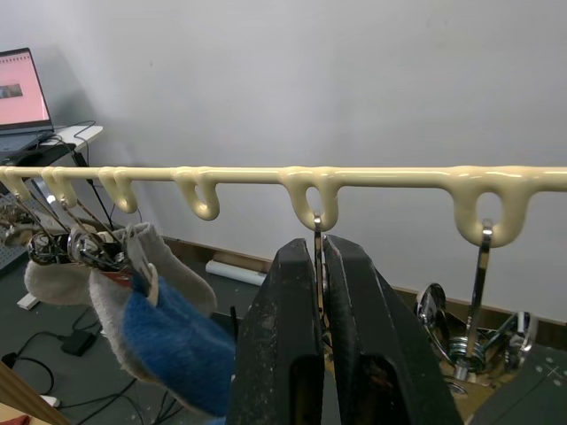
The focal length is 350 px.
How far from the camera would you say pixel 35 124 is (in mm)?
1057

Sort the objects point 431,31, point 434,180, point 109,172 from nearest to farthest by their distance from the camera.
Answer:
point 434,180, point 109,172, point 431,31

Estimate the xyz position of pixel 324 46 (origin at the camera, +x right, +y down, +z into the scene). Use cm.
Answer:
(8.7, -35.1, 74.2)

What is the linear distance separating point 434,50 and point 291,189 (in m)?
0.703

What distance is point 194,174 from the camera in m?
0.125

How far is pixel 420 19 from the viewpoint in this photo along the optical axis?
65.2cm

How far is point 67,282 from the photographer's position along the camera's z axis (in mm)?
208

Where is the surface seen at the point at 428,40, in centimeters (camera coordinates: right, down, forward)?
(28.0, -32.9, 66.7)

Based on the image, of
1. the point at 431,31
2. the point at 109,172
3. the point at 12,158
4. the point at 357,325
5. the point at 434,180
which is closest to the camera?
the point at 357,325

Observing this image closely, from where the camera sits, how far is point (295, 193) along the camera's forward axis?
0.366 feet

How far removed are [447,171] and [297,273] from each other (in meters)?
0.051

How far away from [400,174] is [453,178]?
14mm

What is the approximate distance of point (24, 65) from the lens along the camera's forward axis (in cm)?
101.4

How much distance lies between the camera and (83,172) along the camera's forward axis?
164 mm

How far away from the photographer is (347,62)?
0.743 meters

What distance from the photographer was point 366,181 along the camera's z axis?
0.338ft

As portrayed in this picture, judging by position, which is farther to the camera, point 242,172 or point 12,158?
point 12,158

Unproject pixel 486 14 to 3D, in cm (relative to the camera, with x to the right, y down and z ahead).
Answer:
(36.1, -34.7, 61.0)

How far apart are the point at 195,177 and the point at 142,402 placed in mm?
1050

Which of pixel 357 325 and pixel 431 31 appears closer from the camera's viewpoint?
pixel 357 325

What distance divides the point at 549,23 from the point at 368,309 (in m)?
0.756

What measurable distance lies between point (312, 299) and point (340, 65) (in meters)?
0.768
